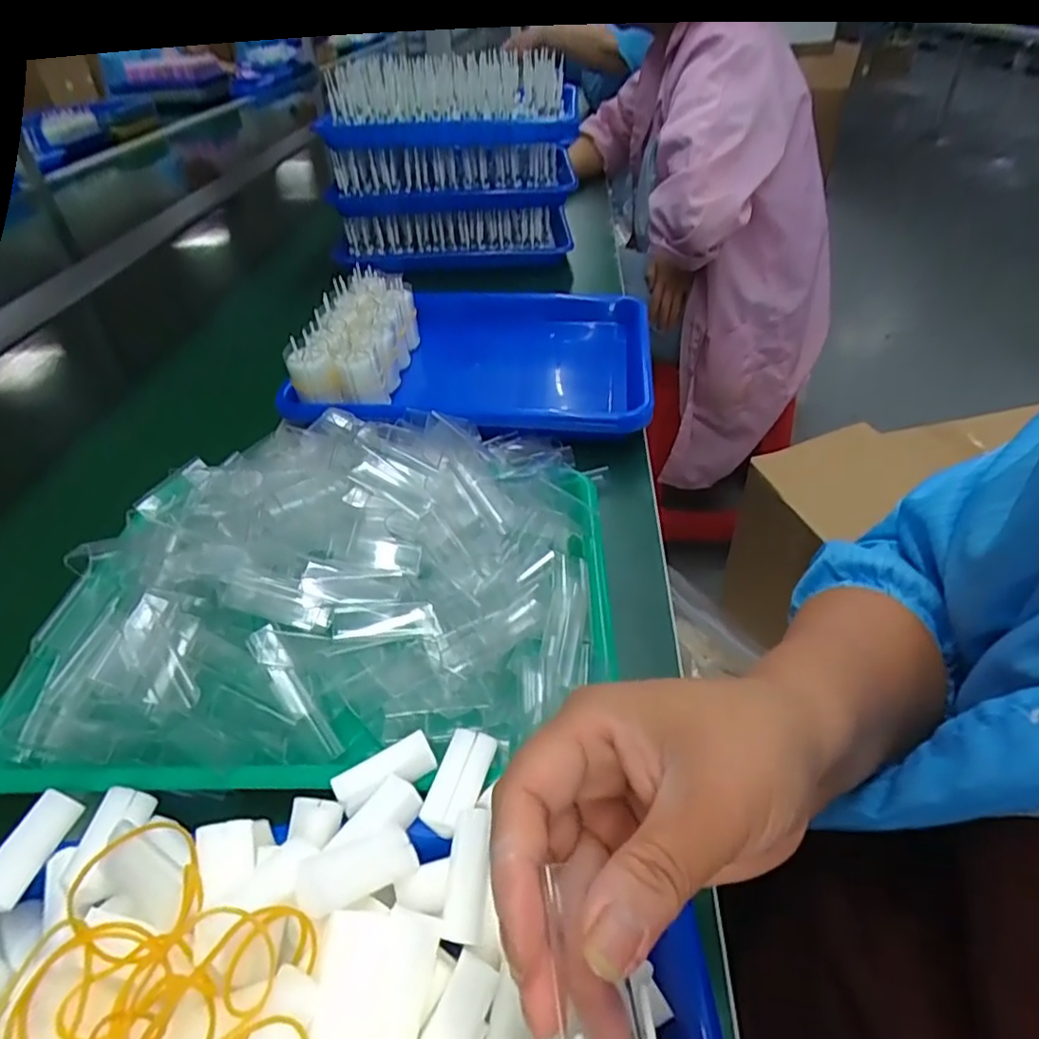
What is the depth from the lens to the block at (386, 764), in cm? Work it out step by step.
Edges: (337, 800), (431, 747)
Real size across the line of sight ≈ 4.9 cm
Size in the image = √((431 − 337)² + (800 − 747)²) = 108 px
Focal length ≈ 620 px
Depth = focal length × real size / size in the image = 620 × 4.9 / 108 = 28.1 cm
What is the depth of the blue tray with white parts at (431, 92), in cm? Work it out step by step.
Edges: (327, 104), (575, 92)
Real size across the line of sight ≈ 30.5 cm
Size in the image = √((575 − 327)² + (104 − 92)²) = 248 px
Depth = focal length × real size / size in the image = 620 × 30.5 / 248 = 76.2 cm
